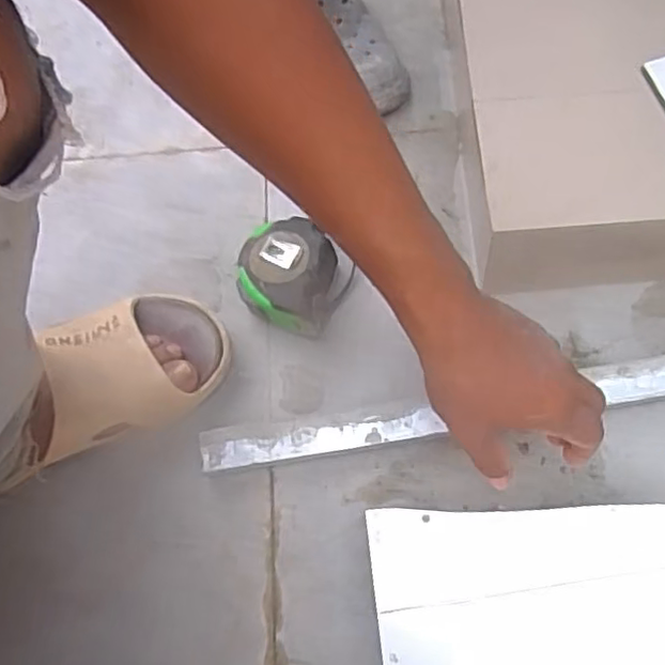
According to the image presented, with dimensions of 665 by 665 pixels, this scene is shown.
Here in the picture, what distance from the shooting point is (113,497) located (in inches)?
21.49

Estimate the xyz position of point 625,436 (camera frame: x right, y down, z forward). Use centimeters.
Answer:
(24.4, 8.7, 50.5)

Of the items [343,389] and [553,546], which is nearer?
[553,546]

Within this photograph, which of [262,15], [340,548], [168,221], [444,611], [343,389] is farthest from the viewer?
[168,221]

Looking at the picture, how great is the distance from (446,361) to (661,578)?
0.772 ft

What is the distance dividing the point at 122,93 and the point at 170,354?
0.313 meters

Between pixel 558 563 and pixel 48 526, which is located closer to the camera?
pixel 558 563

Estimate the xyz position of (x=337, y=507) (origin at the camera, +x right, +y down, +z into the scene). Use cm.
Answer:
(0.6, 14.3, 51.9)

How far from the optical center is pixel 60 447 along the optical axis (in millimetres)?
520

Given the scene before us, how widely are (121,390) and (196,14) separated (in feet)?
1.029

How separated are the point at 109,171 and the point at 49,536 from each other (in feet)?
1.121

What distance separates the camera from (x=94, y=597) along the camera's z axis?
1.717ft

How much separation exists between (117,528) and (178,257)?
247mm

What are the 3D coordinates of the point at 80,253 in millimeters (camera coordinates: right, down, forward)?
(-223, -66, 652)

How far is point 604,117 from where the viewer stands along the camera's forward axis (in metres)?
0.512

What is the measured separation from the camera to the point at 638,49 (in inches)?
20.74

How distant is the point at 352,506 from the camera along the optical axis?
1.700 feet

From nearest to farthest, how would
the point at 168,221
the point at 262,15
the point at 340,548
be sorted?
the point at 262,15
the point at 340,548
the point at 168,221

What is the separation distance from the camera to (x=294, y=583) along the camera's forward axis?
0.501 meters

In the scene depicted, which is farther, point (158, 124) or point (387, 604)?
point (158, 124)

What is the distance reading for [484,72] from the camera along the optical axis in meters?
0.545

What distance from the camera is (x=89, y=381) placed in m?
0.518

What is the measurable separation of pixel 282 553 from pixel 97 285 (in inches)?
11.71
